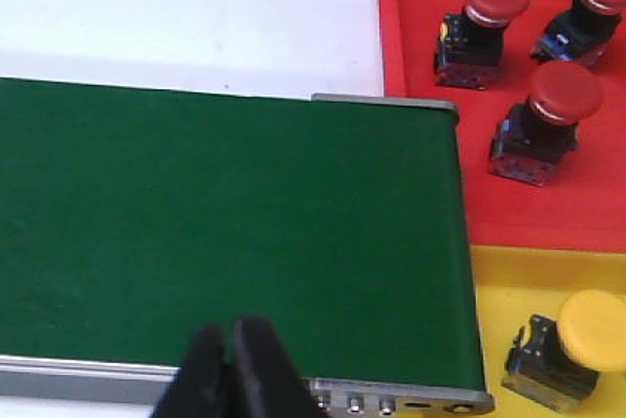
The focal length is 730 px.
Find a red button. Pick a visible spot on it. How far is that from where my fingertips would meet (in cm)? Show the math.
Where the fingertips would meet: at (239, 378), depth ≈ 11.7 cm
Red button: at (565, 88), depth ≈ 38.8 cm
Forward = object depth - fingertip depth = 38.8 - 11.7 = 27.1 cm
Right of the fingertips ≈ 17.4 cm
Down from the fingertips ≈ -8.1 cm
Straight-line distance = sqrt(forward^2 + right^2 + down^2) = sqrt(27.1^2 + 17.4^2 + (-8.1)^2) = 33.2 cm
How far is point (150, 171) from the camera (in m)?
0.366
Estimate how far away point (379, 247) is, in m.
0.349
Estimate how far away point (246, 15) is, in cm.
50.7
